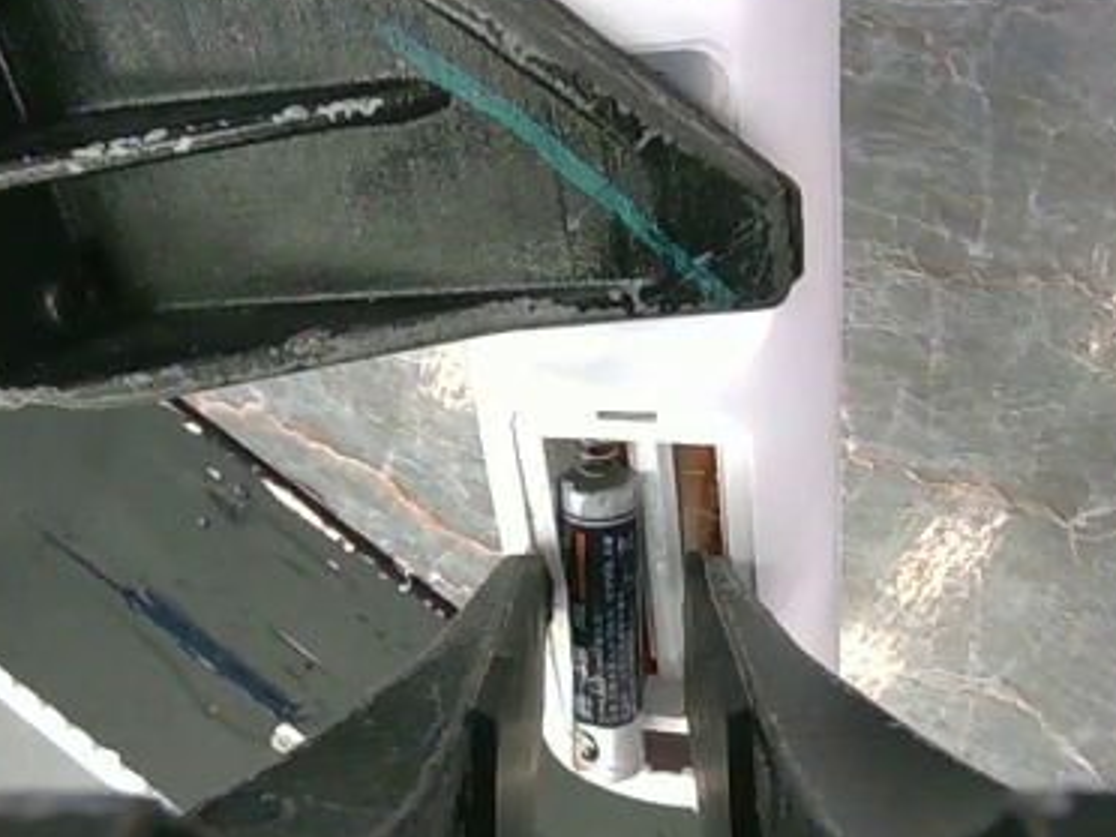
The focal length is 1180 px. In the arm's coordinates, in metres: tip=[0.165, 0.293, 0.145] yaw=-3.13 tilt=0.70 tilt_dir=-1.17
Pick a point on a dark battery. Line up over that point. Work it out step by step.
Dark battery: at (598, 670)
Going straight down, the gripper lands at: (610, 580)
Offset right in the picture ~ -0.001 m
Offset up in the picture ~ -0.012 m
Picture right, in the arm's axes = (cos(yaw), sin(yaw)) = (cos(-3.13), sin(-3.13)) = (-1.000, -0.012)
Picture up, in the arm's axes = (-sin(yaw), cos(yaw)) = (0.012, -1.000)
Move = offset right * picture right + offset up * picture up = -0.001 * (-1.000, -0.012) + (-0.012) * (0.012, -1.000) = (0.001, 0.012) m
New position = tip + move = (0.165, 0.293) + (0.001, 0.012) = (0.166, 0.305) m
Distance to move = sqrt(0.001**2 + 0.012**2) = 0.012 m
Lined up before the move (within 0.02 m)? 0.012 < 0.02, so yes
